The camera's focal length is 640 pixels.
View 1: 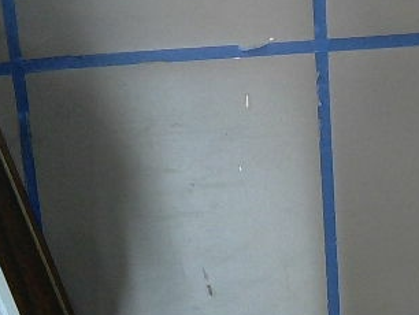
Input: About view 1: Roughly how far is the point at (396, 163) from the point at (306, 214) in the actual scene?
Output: A straight line from the point at (396, 163) to the point at (306, 214) would be 0.083 meters long.
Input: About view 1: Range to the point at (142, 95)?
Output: The camera is separated from the point at (142, 95) by 0.514 meters.
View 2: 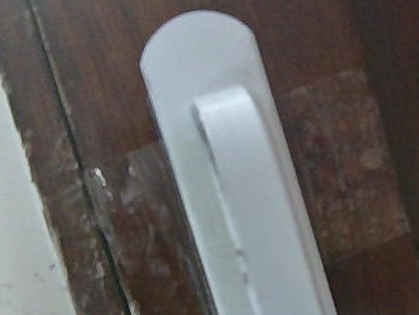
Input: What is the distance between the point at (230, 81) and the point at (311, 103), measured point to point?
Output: The distance from the point at (230, 81) to the point at (311, 103) is 0.024 meters.
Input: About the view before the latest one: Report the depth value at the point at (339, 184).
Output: The camera sees the point at (339, 184) at a depth of 0.503 meters.
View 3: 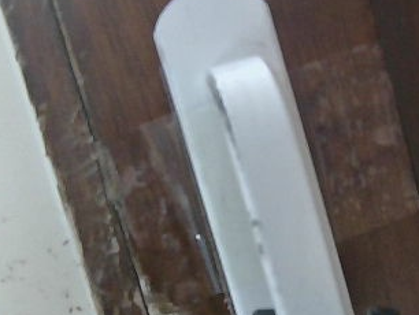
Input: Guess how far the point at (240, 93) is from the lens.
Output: Looking through the camera, the point at (240, 93) is about 0.137 meters away.
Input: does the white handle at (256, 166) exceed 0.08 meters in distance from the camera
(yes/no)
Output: yes
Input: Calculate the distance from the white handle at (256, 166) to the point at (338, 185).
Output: Between the white handle at (256, 166) and the point at (338, 185), the distance is 0.042 meters.
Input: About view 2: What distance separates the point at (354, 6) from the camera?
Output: Relative to the camera, the point at (354, 6) sits at a depth of 0.175 meters.
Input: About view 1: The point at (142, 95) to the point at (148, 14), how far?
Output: A straight line from the point at (142, 95) to the point at (148, 14) would be 0.062 meters long.
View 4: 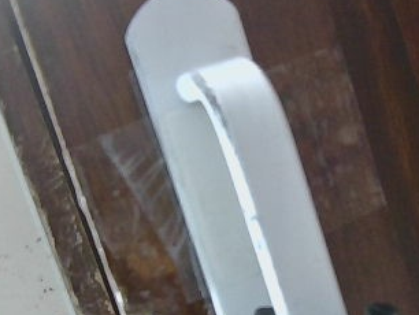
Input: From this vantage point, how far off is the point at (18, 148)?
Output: The point at (18, 148) has a depth from the camera of 0.231 meters.
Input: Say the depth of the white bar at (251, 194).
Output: The photo places the white bar at (251, 194) at a depth of 0.135 meters.
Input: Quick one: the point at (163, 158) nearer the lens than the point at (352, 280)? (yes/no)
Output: yes
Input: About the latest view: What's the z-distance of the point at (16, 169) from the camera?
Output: In camera coordinates, the point at (16, 169) has a depth of 0.235 meters.
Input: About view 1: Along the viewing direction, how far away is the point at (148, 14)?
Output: From the lens, the point at (148, 14) is about 0.504 meters away.
